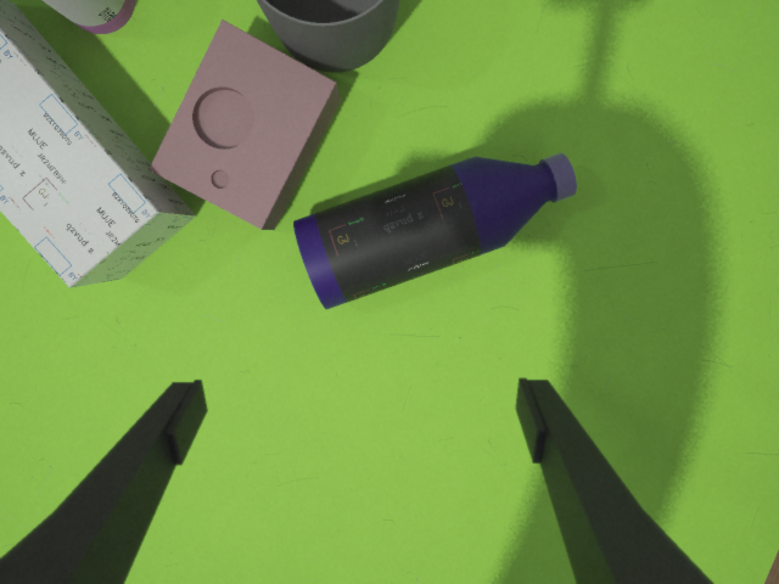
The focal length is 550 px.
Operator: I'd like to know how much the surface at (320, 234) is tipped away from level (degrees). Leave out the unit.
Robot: 32
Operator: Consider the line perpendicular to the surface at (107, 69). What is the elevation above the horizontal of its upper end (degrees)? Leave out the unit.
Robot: 90
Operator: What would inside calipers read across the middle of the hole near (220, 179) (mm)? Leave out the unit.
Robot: 12
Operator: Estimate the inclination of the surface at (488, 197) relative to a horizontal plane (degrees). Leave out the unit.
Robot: 6
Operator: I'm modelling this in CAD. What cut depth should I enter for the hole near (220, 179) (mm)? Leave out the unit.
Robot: 3
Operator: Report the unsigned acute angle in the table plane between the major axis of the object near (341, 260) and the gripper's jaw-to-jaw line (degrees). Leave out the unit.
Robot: 19
